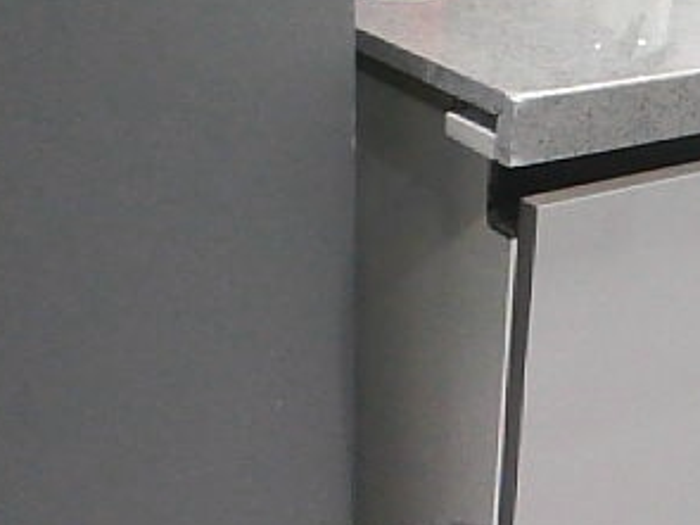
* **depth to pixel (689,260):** 74.8 cm
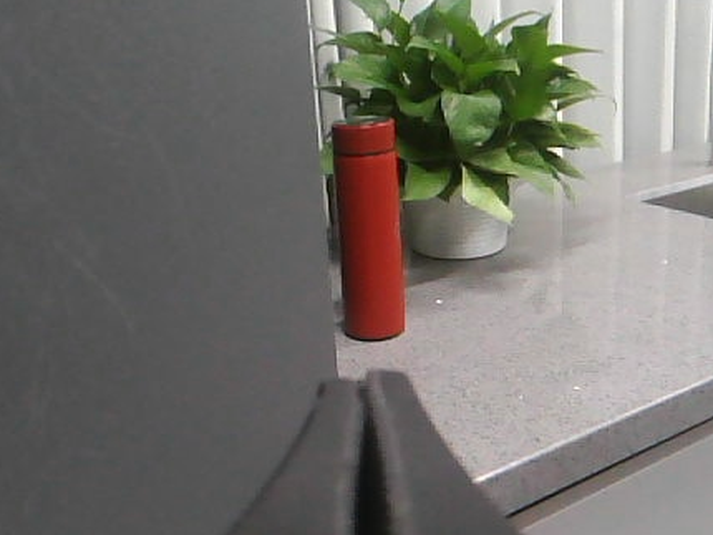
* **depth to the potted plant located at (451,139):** 88.9 cm
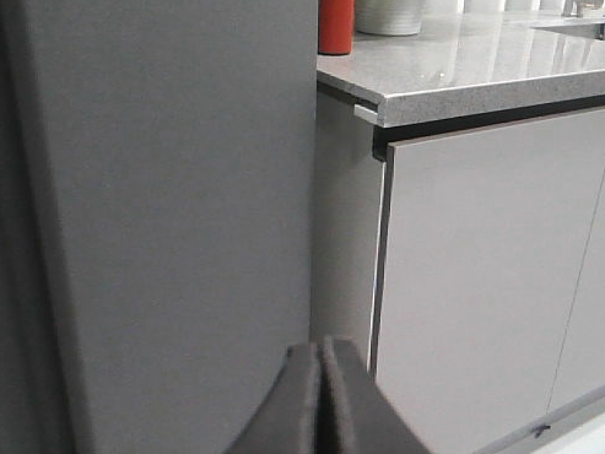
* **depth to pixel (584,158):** 104.1 cm
